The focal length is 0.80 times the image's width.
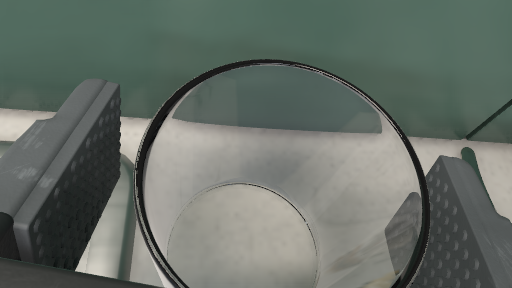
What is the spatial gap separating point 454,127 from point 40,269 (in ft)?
0.721

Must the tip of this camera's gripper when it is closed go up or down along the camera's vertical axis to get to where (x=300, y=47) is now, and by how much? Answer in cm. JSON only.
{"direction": "up", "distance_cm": 4.6}

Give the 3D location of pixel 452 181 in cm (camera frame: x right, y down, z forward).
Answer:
(5.4, 1.0, 11.4)

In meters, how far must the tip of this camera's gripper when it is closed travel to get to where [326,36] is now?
0.063

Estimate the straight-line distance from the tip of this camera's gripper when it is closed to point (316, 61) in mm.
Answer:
65

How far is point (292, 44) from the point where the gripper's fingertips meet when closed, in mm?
60

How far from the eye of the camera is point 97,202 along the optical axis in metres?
0.118

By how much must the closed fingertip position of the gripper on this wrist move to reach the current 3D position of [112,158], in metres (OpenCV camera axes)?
(-0.048, -0.003, -0.007)

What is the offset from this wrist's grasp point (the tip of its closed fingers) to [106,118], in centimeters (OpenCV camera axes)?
(-4.4, -1.4, -2.3)

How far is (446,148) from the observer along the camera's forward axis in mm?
239

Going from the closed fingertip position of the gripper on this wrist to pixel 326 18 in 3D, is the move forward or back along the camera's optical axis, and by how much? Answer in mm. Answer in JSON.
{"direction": "forward", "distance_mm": 23}

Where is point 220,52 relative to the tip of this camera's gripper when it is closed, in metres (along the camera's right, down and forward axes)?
(-0.019, -0.045, 0.038)

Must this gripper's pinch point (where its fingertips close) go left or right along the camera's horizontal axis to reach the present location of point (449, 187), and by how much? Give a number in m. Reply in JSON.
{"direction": "right", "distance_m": 0.049}

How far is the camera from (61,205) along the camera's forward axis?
88mm

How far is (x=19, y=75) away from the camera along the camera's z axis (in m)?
0.179

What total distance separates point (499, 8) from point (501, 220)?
0.089 metres

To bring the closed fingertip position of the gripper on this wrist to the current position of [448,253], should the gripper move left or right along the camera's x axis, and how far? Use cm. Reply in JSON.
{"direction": "right", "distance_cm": 4.6}

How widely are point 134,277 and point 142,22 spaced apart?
0.106 meters

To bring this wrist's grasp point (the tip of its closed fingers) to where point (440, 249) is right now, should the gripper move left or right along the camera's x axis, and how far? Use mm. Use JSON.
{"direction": "right", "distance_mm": 46}

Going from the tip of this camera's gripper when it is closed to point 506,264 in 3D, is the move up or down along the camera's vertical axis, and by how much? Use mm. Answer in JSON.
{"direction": "down", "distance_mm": 20}
